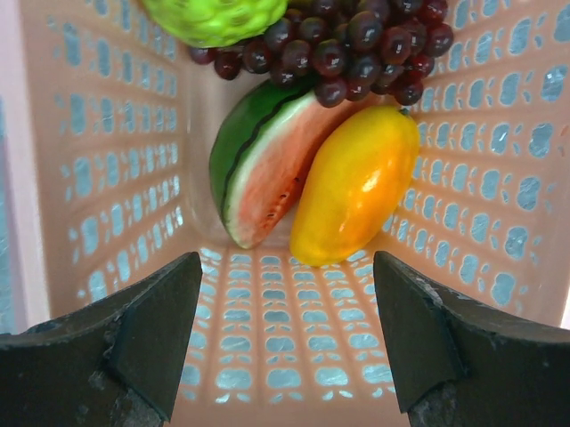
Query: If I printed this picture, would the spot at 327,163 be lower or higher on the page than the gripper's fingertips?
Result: higher
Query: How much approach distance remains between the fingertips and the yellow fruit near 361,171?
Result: approximately 2.6 inches
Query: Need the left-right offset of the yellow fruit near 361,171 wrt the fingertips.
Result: 1.7 inches to the right
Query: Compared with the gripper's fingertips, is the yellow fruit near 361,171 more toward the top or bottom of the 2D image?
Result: top
